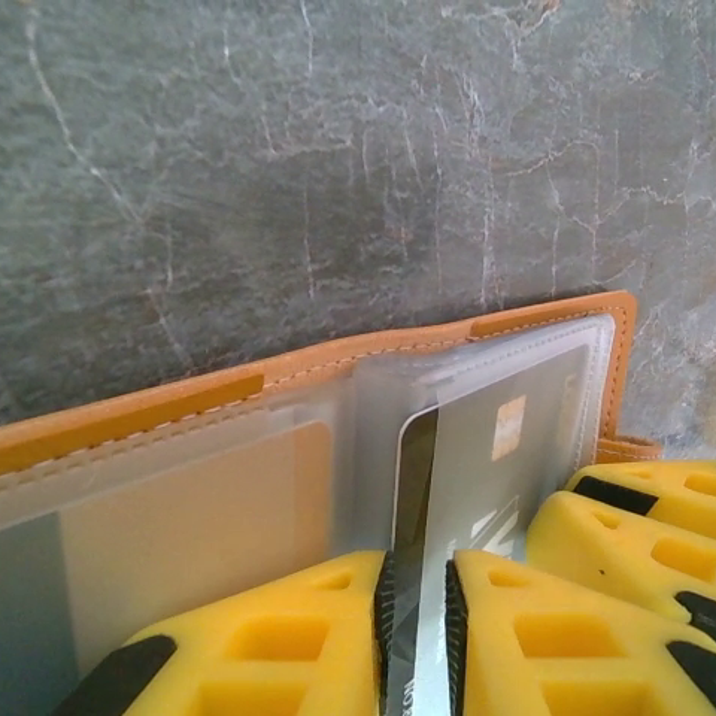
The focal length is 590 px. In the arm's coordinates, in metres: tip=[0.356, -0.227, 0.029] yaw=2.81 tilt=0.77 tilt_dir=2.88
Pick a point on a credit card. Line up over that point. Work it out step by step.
Credit card: pixel (497, 470)
Spot straight below the gripper: (412, 571)
Error right in the picture ≈ 0.022 m
Error up in the picture ≈ 0.009 m
Picture right, in the arm's axes = (cos(yaw), sin(yaw)) = (cos(2.81), sin(2.81)) = (-0.946, 0.326)
Picture up, in the arm's axes = (-sin(yaw), cos(yaw)) = (-0.326, -0.946)
Move = error right × picture right + error up × picture up = 0.022 × (-0.946, 0.326) + 0.009 × (-0.326, -0.946) = (-0.024, -0.001) m
Goal = tip + move = (0.356, -0.227) + (-0.024, -0.001) = (0.332, -0.228) m
Length of the move = √((-0.024)² + (-0.001)²) = 0.024 m
Lined up before the move (within 0.02 m)? 0.024 ≥ 0.02, so no
